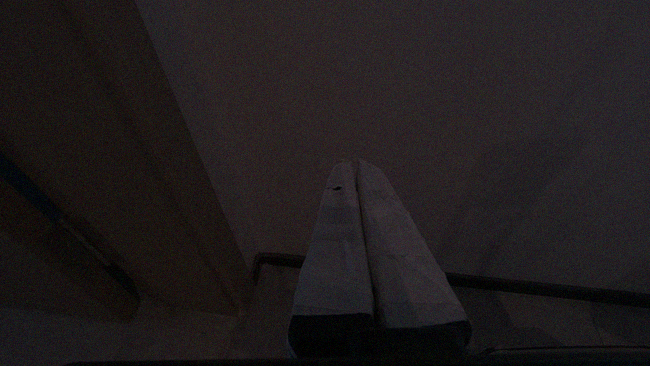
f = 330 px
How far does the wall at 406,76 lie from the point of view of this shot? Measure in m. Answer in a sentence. I'd say 0.457 m.
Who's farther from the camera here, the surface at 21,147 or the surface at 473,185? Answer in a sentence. That's the surface at 473,185.
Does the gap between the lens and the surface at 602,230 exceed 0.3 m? Yes
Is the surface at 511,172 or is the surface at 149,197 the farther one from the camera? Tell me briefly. The surface at 511,172, by depth.
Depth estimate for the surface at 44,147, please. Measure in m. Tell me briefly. Estimated at 0.439 m.
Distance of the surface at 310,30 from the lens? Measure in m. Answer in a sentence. It's roughly 0.430 m from the lens.
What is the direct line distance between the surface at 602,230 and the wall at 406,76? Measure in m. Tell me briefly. Roughly 0.506 m in a straight line.
